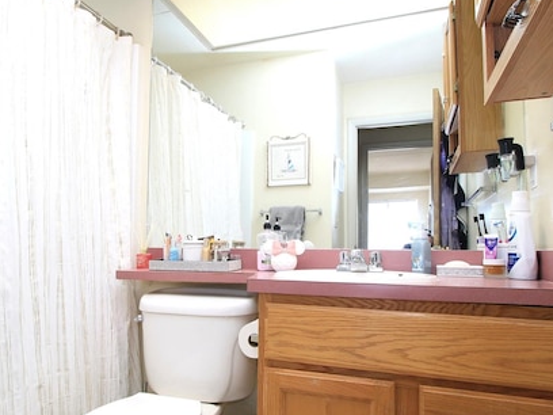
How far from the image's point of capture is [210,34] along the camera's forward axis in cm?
176

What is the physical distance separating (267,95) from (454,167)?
847 mm

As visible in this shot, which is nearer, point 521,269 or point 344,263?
point 521,269

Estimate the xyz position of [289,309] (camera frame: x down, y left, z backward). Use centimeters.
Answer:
(27, -3, -91)

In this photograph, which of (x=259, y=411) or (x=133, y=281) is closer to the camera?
(x=259, y=411)

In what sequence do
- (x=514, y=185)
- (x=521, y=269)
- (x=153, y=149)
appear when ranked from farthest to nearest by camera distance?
1. (x=153, y=149)
2. (x=514, y=185)
3. (x=521, y=269)

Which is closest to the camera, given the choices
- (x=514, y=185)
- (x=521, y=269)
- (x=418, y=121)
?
(x=521, y=269)

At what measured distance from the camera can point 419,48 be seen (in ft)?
4.85

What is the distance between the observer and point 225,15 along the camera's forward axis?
1.70 metres

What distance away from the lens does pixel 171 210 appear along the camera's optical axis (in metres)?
1.69

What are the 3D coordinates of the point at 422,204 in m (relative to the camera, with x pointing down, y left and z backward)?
(-0.01, -0.56, -1.39)

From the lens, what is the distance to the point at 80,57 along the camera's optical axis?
1.35 meters

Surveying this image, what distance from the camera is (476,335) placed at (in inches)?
30.1

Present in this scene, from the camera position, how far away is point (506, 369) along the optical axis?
739 mm

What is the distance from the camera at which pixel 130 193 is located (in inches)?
60.1

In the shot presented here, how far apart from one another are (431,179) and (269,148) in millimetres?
689

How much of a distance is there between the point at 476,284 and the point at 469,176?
724 millimetres

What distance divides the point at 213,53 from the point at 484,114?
1249 millimetres

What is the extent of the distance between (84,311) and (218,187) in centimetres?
79

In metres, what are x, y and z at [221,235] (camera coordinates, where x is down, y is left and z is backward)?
(0.14, 0.27, -1.64)

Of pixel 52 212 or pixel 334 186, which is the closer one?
pixel 52 212

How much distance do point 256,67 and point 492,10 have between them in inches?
41.8

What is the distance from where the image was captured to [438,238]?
1.33 metres
